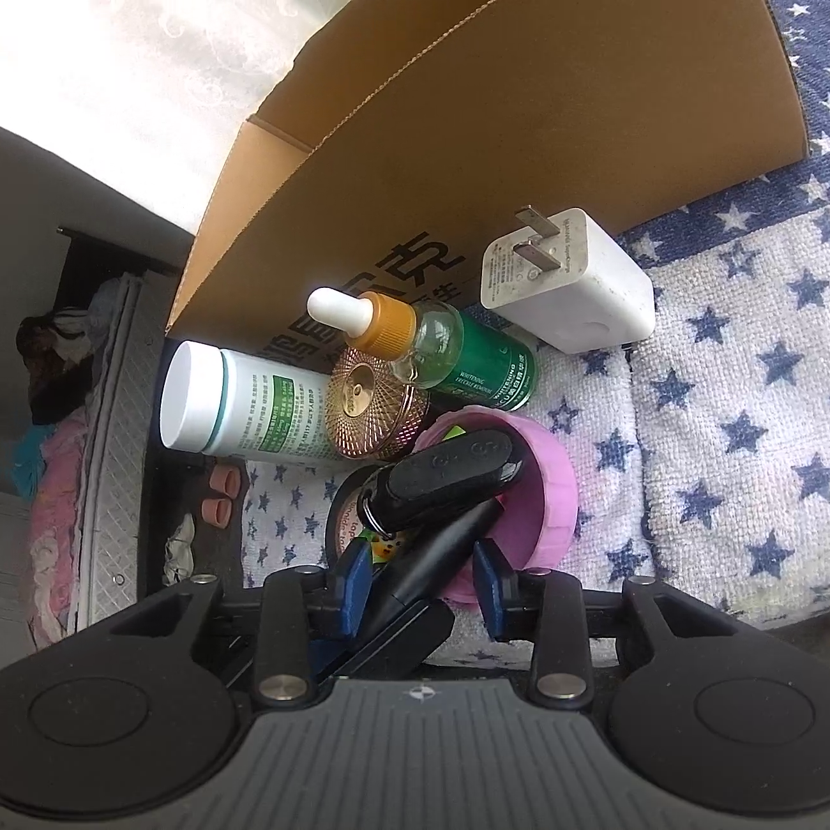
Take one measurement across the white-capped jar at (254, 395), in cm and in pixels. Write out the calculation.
Real span ≈ 4.6 cm
Edges: (245, 457), (261, 358)
Span in the image = sqrt((261 - 245)^2 + (457 - 358)^2) = 100 px
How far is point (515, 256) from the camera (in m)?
0.139
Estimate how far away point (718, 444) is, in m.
0.122
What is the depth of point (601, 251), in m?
0.123
